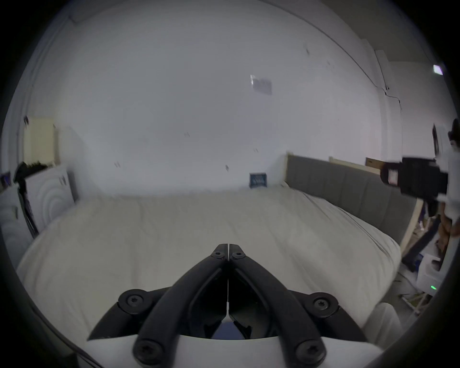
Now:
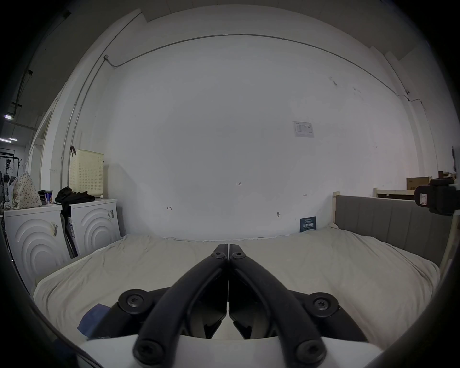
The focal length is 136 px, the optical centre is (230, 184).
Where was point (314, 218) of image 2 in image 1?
[264, 175]
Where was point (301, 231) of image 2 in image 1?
[251, 187]
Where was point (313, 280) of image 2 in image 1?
[255, 233]
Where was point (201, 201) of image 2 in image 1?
[147, 154]
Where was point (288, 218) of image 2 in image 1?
[237, 172]
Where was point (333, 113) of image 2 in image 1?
[298, 78]
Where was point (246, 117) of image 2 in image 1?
[201, 68]
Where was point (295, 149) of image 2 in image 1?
[249, 104]
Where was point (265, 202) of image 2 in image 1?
[213, 154]
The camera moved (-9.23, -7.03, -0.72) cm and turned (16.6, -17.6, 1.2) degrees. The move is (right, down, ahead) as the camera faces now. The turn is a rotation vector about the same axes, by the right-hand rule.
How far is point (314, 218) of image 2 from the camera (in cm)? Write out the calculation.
Same point in image 1: (264, 175)
Lens distortion: too large to triangulate
Depth ≈ 113.2 cm
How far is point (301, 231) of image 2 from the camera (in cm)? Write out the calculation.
Same point in image 1: (251, 187)
Lens distortion: too large to triangulate
Depth ≈ 113.0 cm
